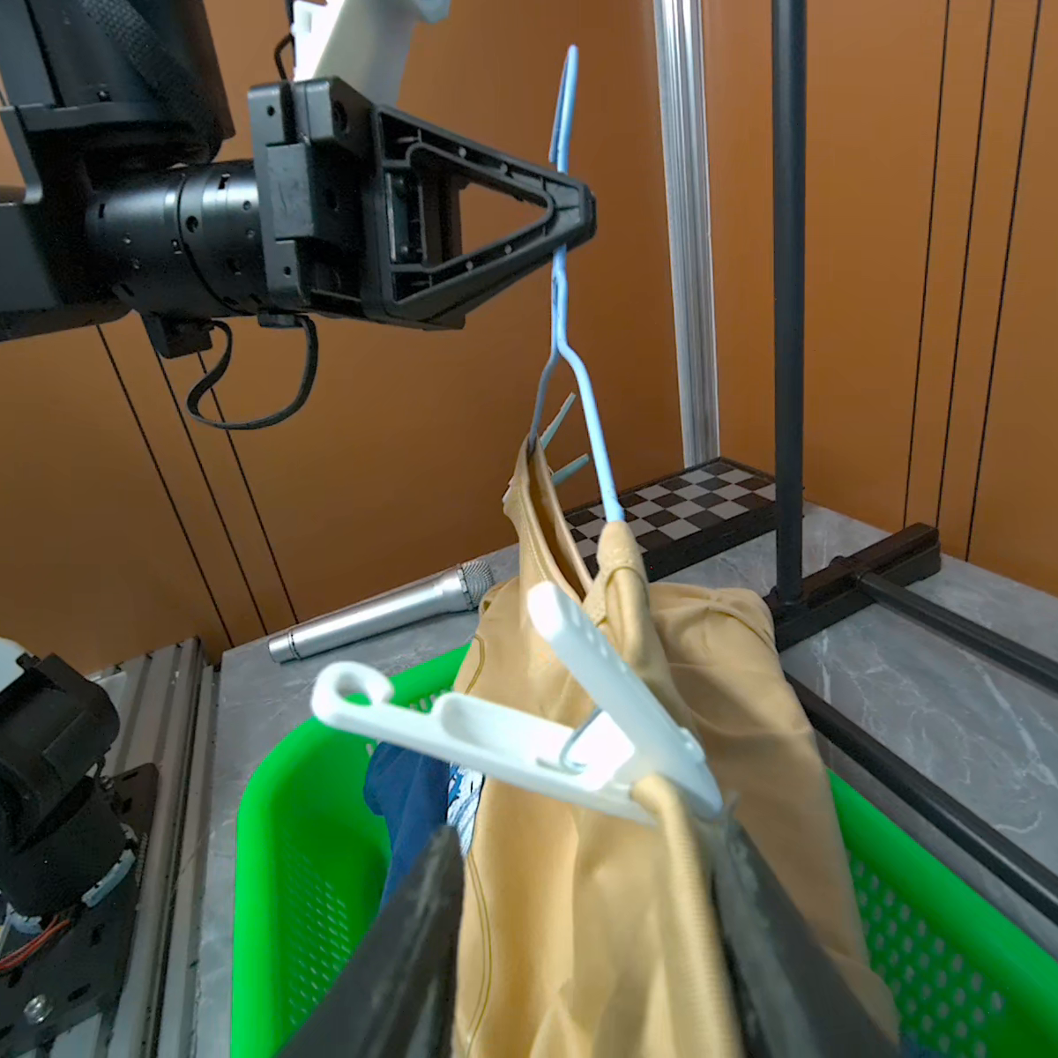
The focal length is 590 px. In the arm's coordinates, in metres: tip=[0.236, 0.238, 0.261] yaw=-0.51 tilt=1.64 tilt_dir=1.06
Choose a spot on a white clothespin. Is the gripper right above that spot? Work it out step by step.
White clothespin: pixel (657, 751)
Spot straight below the gripper: (593, 854)
Offset right in the picture ≈ 0.012 m
Offset up in the picture ≈ 0.005 m
Picture right, in the arm's axes = (cos(yaw), sin(yaw)) = (cos(-0.51), sin(-0.51)) = (0.873, -0.488)
Picture up, in the arm's axes = (-sin(yaw), cos(yaw)) = (0.488, 0.873)
Move = offset right · picture right + offset up · picture up = 0.012 · (0.873, -0.488) + 0.005 · (0.488, 0.873) = (0.013, -0.001) m
Goal = tip + move = (0.236, 0.238) + (0.013, -0.001) = (0.249, 0.237) m
Distance to move = √(0.013² + (-0.001)²) = 0.013 m
Lined up (within 0.02 m)? 0.013 < 0.02, so yes
